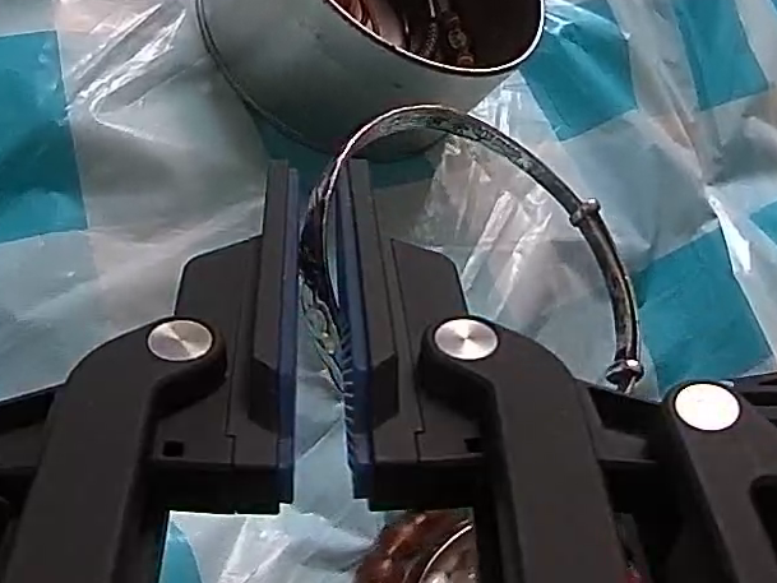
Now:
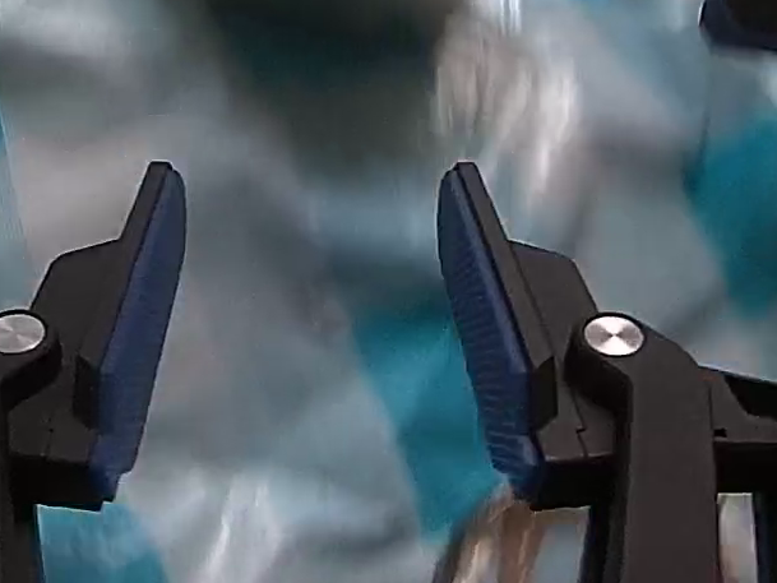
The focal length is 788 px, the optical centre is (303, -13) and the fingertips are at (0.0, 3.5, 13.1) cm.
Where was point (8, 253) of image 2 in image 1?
[91, 319]
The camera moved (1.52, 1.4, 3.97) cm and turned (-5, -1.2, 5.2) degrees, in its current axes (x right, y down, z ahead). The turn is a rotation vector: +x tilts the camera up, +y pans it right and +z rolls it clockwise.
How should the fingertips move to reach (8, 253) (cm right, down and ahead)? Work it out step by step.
Match in image 1: (91, 319)
Lens distortion: large, but it has little effect on this depth
Without the rotation = (91, 319) rotated by (5, 1.2, -5.2) degrees = (142, 256)
Parallax in x = 142 - 8 = 134 px
Pixels from centre = 142 - 303 = -161 px
Depth = (focal length * move right - pixels from centre * move ahead) / parallax = (788 * 1.52 - (-161) * 3.97) / 134 = (1197.76 - (-639.17)) / 134 = 1836.93 / 134 = 13.7 cm
Right of the camera ≈ -5.6 cm
Down from the camera ≈ 5.1 cm
Offset = (right, down, depth) - fingertips = (-5.6, 5.1, 13.7) - (0.0, 3.5, 13.1) = (-5.6, 1.6, 0.6) cm
Would closing now pinch that exact spot? no
